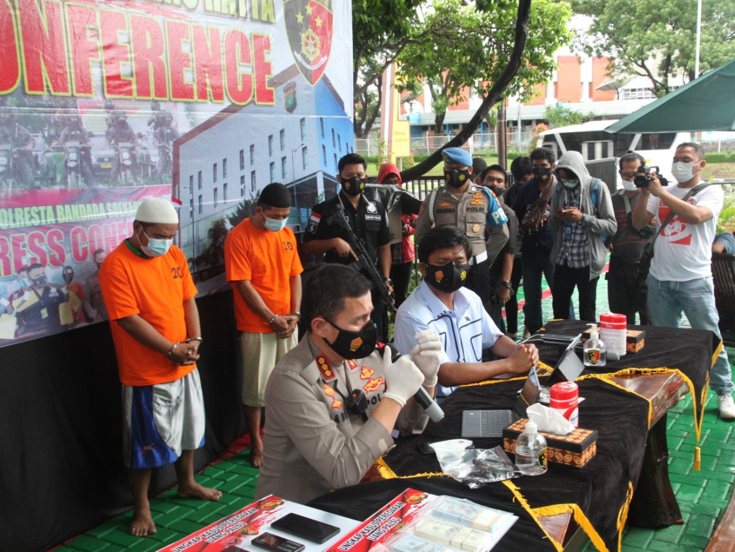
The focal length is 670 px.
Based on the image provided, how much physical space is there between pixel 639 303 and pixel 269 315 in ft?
11.0

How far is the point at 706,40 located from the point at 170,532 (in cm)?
2734

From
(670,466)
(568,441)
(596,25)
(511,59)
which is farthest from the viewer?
(596,25)

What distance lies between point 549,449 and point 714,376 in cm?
305

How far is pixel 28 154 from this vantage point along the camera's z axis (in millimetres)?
3330

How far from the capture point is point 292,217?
17.6ft

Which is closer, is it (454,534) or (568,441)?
(454,534)

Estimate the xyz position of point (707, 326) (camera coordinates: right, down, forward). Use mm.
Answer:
(2308, 342, 4475)

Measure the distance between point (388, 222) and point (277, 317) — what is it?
5.52ft

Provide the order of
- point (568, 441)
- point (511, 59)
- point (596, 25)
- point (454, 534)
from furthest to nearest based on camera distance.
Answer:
point (596, 25) > point (511, 59) > point (568, 441) > point (454, 534)

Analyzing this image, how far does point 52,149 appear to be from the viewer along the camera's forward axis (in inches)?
135

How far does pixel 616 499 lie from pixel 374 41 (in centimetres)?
683

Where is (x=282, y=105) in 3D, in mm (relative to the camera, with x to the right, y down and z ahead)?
(-654, -1310, 5118)

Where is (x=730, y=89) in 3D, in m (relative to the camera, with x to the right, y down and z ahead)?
(2.92, -1.50, 5.31)

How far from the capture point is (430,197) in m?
5.39

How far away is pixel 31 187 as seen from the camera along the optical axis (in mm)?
3353

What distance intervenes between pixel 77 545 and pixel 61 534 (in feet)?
0.34

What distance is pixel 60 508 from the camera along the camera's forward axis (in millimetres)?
3520

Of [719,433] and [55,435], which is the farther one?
[719,433]

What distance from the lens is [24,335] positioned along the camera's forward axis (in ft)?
11.0

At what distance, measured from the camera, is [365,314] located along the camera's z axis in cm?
241

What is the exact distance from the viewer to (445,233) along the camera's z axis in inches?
134

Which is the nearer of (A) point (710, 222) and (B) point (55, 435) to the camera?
(B) point (55, 435)
